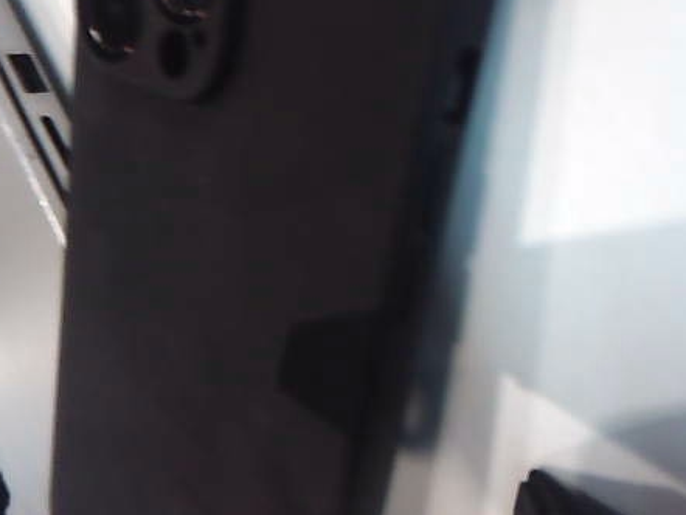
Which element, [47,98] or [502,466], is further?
[47,98]

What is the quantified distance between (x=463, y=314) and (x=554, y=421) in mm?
19

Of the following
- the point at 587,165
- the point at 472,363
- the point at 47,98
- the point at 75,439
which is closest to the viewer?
the point at 587,165

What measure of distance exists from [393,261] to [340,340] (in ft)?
0.051

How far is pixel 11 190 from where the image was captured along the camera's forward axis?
0.183 metres

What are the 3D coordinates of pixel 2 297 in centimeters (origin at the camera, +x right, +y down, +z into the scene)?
(-10.3, 1.2, 21.4)

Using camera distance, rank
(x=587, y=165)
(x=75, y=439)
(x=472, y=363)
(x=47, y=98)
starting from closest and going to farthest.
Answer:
(x=587, y=165)
(x=472, y=363)
(x=75, y=439)
(x=47, y=98)

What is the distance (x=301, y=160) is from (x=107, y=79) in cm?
4.7

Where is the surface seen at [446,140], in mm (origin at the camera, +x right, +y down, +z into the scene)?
(14, -15, 92)

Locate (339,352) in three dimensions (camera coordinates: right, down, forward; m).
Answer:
(-0.001, 0.014, 0.106)

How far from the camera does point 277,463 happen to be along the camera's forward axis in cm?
11.8

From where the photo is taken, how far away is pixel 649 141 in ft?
0.260

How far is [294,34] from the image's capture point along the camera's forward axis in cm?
9.9

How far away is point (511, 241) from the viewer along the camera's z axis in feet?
0.316

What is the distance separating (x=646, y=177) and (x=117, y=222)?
3.68 inches

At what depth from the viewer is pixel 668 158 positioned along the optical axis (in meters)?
0.078

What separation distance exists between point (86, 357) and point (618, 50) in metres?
0.120

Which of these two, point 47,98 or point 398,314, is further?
point 47,98

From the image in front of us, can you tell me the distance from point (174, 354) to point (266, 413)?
2.3 centimetres

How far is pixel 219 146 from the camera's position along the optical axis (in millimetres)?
112

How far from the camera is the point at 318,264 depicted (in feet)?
0.345

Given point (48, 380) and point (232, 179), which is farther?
point (48, 380)

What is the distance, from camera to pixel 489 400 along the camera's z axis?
107mm
